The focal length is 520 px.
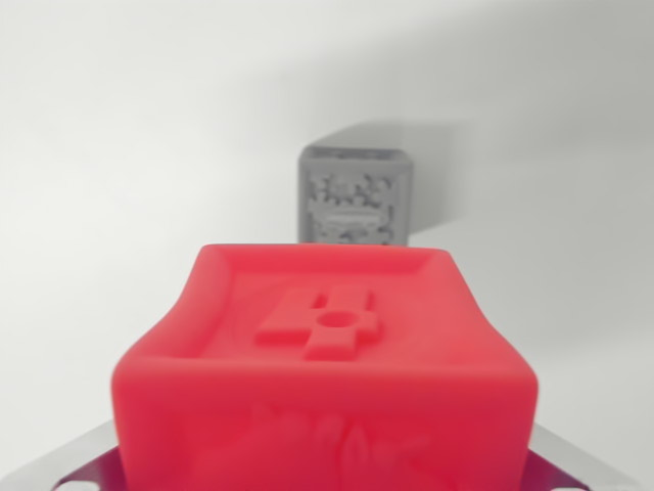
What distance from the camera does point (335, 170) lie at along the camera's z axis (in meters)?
0.250

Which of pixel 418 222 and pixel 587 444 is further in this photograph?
pixel 587 444

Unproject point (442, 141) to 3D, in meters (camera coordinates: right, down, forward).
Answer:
(0.063, -0.061, 0.298)

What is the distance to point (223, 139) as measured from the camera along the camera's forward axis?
298 millimetres

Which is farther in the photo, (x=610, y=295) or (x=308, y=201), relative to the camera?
(x=610, y=295)

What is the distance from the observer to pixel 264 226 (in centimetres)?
31.2

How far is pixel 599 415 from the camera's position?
34.9cm

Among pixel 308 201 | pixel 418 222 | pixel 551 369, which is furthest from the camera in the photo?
pixel 551 369

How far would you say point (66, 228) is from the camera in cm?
31.4

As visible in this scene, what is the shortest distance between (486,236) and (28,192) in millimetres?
274

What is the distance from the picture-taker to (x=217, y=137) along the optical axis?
0.298m

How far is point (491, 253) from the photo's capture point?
0.316 metres

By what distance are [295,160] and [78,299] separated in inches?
6.43

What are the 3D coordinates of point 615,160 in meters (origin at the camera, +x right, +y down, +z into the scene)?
(0.162, -0.050, 0.301)

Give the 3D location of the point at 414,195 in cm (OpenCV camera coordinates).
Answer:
(4.8, -3.0, 30.6)

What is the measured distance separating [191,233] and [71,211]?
0.072m

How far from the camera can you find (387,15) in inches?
11.00

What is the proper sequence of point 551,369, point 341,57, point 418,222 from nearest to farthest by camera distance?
point 341,57, point 418,222, point 551,369

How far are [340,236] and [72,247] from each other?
0.173 metres

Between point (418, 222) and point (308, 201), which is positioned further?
point (418, 222)

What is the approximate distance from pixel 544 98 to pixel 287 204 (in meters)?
0.157

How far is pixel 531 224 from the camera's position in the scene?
12.26 inches

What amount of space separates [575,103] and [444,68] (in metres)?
0.077
